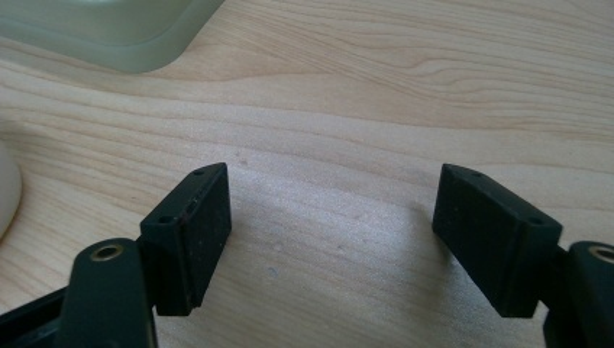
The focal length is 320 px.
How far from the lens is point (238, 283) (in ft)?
0.317

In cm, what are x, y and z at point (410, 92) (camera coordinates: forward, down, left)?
(13.3, -3.5, -4.4)

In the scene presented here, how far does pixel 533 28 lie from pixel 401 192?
0.387ft

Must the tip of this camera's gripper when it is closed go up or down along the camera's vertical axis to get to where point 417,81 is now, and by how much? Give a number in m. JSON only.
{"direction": "up", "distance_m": 0.046}

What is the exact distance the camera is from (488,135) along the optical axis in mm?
123

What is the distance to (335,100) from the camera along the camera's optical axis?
13.1 centimetres

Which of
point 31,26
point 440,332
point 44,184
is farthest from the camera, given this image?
point 31,26

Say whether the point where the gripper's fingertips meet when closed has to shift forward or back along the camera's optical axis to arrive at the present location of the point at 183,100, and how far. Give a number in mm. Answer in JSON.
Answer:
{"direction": "forward", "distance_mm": 18}

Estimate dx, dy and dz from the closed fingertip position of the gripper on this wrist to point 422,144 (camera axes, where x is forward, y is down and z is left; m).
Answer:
(0.008, -0.018, -0.036)

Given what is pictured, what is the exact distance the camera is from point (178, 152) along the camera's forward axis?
4.67 inches

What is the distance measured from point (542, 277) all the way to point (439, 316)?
3.7cm

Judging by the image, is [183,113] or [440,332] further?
[183,113]

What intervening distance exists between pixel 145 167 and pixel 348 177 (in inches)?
2.93

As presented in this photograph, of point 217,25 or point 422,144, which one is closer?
point 422,144

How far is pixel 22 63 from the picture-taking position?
0.141 meters

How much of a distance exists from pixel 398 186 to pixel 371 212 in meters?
0.015

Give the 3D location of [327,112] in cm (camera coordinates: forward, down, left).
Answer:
(12.8, -2.5, -0.9)

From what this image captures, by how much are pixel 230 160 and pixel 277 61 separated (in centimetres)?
5.3

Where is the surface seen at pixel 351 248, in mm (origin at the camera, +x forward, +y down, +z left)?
(102, 24, -14)

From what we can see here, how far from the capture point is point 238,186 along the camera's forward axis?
4.41 inches

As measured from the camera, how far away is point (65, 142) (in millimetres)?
121

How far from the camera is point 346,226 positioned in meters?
0.105

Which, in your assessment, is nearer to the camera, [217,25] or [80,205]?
[80,205]

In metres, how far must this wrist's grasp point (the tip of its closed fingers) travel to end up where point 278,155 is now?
0.024

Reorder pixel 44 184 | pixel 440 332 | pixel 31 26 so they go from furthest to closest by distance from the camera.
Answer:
pixel 31 26 > pixel 44 184 > pixel 440 332

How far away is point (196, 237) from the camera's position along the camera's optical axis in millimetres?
69

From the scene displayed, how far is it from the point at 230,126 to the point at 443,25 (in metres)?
0.115
